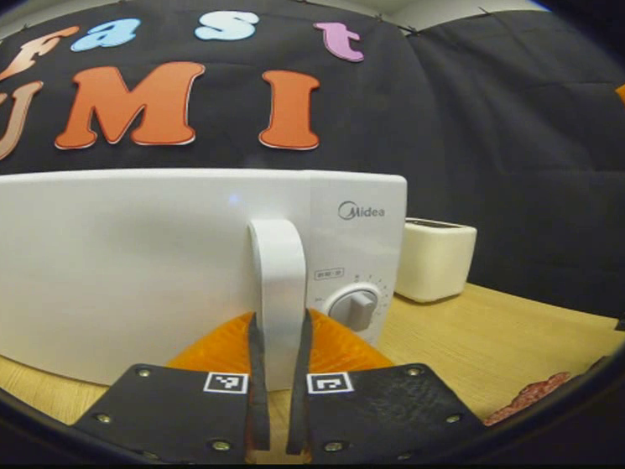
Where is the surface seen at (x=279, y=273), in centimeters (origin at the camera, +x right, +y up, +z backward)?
(-1.5, -2.2, -12.7)

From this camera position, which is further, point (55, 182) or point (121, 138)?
point (121, 138)

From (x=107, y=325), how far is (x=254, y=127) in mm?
637

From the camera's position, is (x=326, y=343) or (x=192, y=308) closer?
(x=326, y=343)

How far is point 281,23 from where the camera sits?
25.17 inches

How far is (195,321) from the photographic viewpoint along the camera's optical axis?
142mm

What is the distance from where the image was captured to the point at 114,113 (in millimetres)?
466

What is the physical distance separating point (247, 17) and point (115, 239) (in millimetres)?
949

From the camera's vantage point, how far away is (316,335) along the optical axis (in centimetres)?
12.3

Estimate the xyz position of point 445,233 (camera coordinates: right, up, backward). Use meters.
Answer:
(0.205, -0.003, -0.378)

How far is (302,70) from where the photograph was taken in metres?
0.67

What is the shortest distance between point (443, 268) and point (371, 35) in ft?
3.48

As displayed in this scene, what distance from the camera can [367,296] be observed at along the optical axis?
18.3 centimetres

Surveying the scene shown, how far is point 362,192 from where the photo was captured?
16.8 cm

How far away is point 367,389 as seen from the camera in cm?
7.3

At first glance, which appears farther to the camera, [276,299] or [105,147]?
[105,147]

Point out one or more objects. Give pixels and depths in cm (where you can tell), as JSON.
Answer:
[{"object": "closed microwave", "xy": [86, 259], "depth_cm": 11.0}, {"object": "table", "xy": [488, 341]}]

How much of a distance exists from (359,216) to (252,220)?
0.227ft
